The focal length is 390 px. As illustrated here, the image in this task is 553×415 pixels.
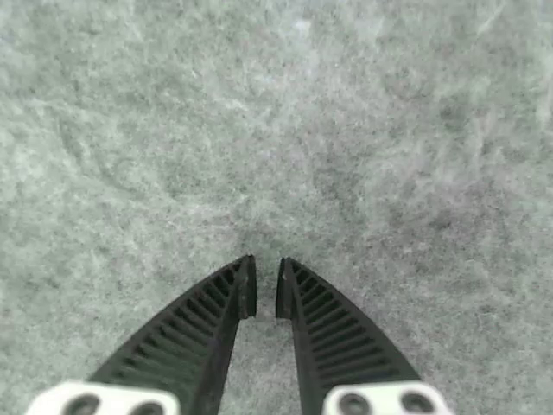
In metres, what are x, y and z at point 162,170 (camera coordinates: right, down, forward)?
(-0.035, -0.010, 0.125)

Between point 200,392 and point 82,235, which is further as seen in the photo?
point 82,235

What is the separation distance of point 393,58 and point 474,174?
0.048m

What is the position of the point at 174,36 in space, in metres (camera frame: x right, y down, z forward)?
(-0.031, -0.051, 0.123)

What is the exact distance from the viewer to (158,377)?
0.256ft

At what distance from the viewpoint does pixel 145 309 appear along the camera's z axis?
0.414 ft

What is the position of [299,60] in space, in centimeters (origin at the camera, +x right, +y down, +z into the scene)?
(0.9, -4.6, 12.7)

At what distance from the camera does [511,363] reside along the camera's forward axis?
141 mm

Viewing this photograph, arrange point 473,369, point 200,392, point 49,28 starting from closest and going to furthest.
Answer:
point 200,392 < point 49,28 < point 473,369

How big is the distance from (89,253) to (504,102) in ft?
0.477

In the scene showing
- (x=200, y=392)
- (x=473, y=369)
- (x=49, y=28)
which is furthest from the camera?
(x=473, y=369)

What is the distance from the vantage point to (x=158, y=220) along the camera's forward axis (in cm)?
12.5

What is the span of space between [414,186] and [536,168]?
1.76 inches

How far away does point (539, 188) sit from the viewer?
5.43 inches

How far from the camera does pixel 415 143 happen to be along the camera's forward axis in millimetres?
132

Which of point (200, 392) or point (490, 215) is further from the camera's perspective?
point (490, 215)

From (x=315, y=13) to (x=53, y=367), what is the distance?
14.0 cm

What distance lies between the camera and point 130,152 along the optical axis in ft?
0.405

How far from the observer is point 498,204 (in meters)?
0.137

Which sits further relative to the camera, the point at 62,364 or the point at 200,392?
the point at 62,364

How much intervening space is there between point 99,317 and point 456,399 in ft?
0.411

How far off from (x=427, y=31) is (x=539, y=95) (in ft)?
0.148

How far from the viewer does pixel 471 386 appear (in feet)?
0.459
